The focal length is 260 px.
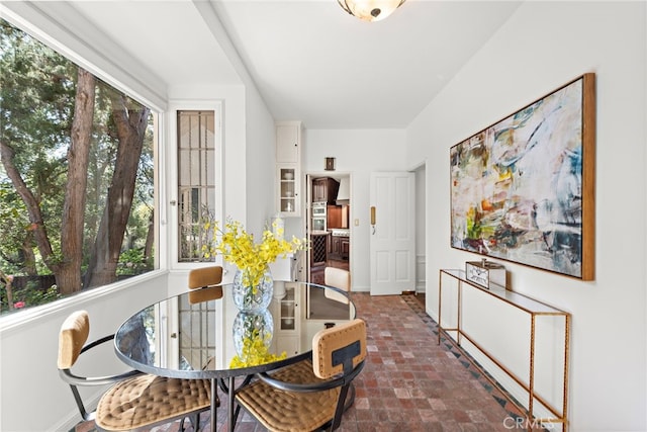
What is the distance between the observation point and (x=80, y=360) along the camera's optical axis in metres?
1.70

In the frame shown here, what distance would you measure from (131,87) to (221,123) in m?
0.76

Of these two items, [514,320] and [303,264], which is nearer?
[514,320]

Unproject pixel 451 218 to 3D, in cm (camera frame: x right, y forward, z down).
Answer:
(140, 280, 2)

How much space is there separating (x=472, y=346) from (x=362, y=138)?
3516 millimetres

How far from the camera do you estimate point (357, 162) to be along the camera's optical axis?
4.65 meters

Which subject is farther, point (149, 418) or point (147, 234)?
point (147, 234)

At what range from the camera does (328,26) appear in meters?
2.01

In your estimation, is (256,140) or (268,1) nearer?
(268,1)

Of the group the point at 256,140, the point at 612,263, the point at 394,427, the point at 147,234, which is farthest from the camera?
the point at 256,140

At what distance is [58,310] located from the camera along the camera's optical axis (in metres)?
1.56

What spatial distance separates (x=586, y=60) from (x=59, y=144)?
3.14 metres

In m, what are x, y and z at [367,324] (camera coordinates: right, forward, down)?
(0.54, 3.15, 1.33)

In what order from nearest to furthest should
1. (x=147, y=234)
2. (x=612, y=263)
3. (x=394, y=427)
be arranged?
(x=612, y=263) → (x=394, y=427) → (x=147, y=234)

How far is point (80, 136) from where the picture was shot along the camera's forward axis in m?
1.78

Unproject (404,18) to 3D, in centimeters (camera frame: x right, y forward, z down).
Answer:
(61, 192, -148)

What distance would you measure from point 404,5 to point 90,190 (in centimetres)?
262

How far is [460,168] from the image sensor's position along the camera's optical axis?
8.50ft

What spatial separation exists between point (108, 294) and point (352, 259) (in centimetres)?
348

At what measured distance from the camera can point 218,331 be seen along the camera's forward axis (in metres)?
1.39

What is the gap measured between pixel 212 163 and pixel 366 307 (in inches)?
111

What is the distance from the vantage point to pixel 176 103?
2.66 m

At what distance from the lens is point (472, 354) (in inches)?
96.3
